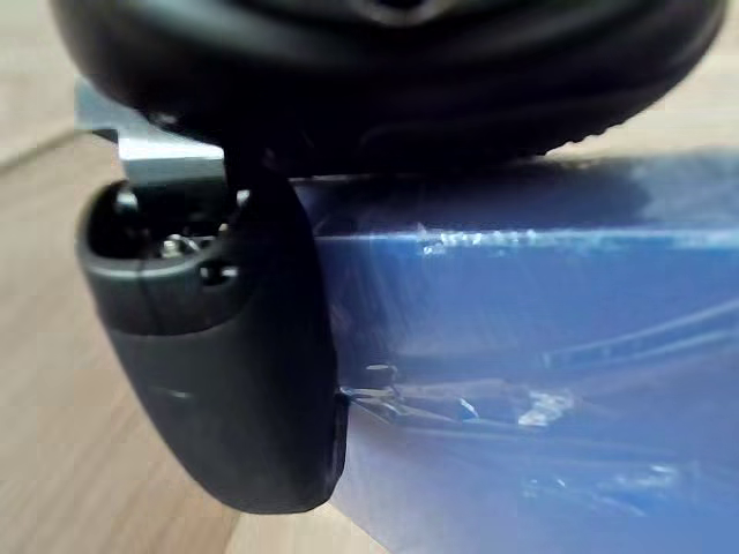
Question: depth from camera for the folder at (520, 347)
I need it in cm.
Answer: Close to 7.5 centimetres.

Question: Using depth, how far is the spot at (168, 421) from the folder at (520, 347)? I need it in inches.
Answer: The distance is about 2.7 inches.

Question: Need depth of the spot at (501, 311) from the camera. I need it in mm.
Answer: The depth is 70 millimetres.

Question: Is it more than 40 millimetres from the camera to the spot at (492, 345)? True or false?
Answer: True

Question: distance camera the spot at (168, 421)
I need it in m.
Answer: It's 0.061 metres away.

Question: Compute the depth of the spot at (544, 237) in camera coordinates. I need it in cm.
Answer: Looks like 6.1 centimetres.

